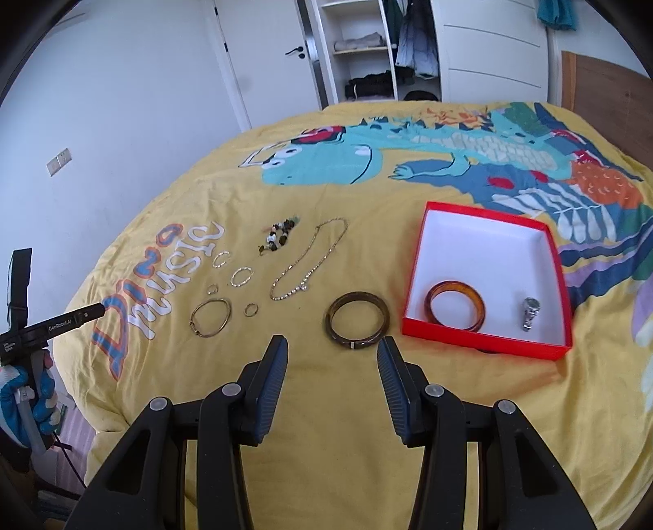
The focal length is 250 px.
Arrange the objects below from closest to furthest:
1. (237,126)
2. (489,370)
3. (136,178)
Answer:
1. (489,370)
2. (136,178)
3. (237,126)

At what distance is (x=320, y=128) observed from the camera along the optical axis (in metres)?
0.80

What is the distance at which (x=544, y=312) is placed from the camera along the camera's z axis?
0.753 ft

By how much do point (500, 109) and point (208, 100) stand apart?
220.4 centimetres

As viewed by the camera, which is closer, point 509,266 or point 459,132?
point 509,266

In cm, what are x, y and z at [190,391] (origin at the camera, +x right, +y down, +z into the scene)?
(-17.4, 13.9, 25.1)

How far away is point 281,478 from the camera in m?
0.18

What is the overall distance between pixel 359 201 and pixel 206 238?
31.4 centimetres

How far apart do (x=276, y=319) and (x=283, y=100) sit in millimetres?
2176

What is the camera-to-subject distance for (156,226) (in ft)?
1.90

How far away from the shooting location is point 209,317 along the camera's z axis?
1.088 feet

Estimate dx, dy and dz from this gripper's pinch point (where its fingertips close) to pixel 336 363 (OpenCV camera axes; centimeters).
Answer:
(0.4, 5.5, 12.9)

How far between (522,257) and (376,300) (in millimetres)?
233

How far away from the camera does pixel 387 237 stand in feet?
1.21

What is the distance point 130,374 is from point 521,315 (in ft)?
1.80

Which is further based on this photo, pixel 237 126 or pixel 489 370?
pixel 237 126

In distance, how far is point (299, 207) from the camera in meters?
0.46

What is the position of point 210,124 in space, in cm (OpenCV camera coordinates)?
(-107.9, -135.4, 173.0)

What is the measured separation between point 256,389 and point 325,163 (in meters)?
0.61

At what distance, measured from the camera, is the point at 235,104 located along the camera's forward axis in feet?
6.22

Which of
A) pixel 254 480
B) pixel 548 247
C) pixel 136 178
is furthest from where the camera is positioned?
pixel 136 178

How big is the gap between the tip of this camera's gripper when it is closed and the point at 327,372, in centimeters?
13.9

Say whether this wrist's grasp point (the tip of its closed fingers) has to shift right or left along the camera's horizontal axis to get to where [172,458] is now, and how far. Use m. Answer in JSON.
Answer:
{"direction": "left", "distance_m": 0.047}

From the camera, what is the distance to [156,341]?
306 millimetres

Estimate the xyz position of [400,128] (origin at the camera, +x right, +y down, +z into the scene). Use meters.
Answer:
(0.225, -0.492, 0.700)

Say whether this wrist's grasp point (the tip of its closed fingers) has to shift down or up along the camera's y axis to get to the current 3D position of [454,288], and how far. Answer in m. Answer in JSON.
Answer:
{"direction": "up", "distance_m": 0.024}

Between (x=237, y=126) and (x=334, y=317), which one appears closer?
(x=334, y=317)
